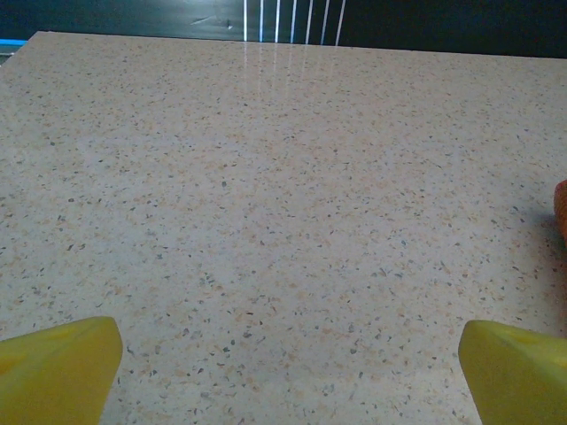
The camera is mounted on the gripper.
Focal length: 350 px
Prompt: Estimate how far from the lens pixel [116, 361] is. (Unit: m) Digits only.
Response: 0.093

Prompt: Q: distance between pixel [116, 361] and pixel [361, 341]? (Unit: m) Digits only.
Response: 0.120

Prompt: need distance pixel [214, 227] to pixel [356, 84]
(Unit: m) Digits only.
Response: 0.233

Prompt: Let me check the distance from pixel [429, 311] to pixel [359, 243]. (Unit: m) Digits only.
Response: 0.055

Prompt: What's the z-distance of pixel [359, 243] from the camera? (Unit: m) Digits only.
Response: 0.216

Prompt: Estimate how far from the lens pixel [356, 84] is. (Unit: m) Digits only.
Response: 0.356

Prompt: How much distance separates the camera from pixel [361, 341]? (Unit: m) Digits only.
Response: 0.174

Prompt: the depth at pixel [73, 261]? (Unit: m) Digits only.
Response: 0.192

